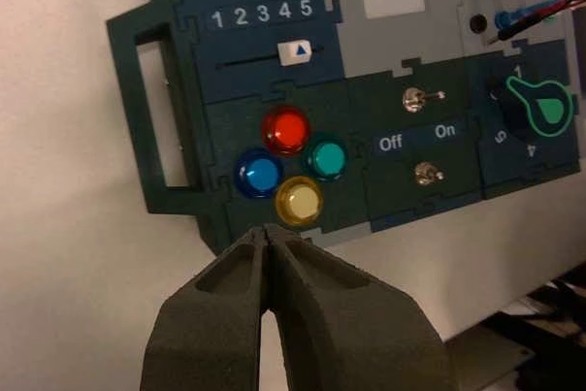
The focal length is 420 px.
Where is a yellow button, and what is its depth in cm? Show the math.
Location: (299, 202)
Edge pixels: (298, 176), (298, 227)
Size in pixels = 227 − 176 = 51 px
Actual size ≈ 3.4 cm
Depth = focal length × actual size / size in pixels = 420 × 3.4 / 51 = 28.0 cm
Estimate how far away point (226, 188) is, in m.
0.26
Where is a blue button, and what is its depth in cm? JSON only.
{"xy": [258, 174], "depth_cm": 26.1}
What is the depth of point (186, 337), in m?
0.07
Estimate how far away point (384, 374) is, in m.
0.07
